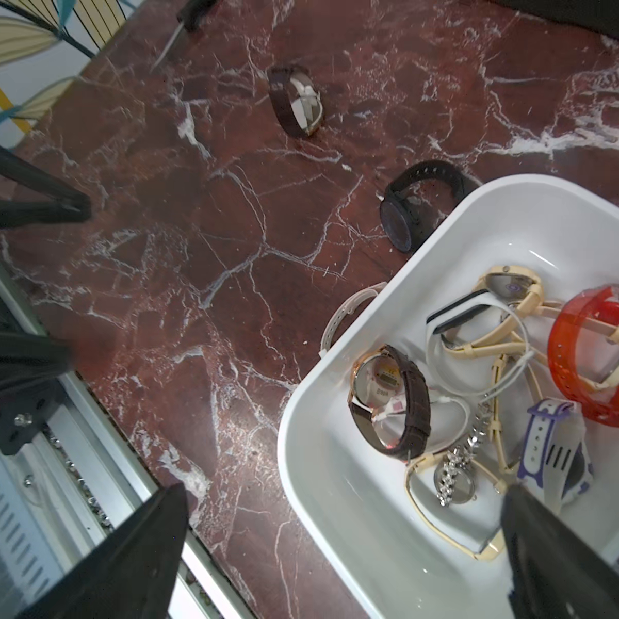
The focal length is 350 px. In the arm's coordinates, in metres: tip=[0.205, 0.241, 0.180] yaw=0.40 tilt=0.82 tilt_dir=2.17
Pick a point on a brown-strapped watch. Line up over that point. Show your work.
Brown-strapped watch: pixel (391, 408)
Where the gripper would land: (388, 461)
Offset right in the image ≈ 0.006 m
Offset up in the image ≈ 0.032 m
Image right, in the arm's axes = (cos(yaw), sin(yaw)) = (cos(0.40), sin(0.40)) = (0.921, 0.389)
Image up, in the arm's axes = (-sin(yaw), cos(yaw)) = (-0.389, 0.921)
Move = offset right × image right + offset up × image up = 0.006 × (0.921, 0.389) + 0.032 × (-0.389, 0.921) = (-0.007, 0.032) m
Target = tip + move = (0.205, 0.241) + (-0.007, 0.032) = (0.198, 0.273) m
Length of the move = √((-0.007)² + 0.032²) = 0.033 m
Lined up already (within 0.02 m)? 0.033 ≥ 0.02, so no
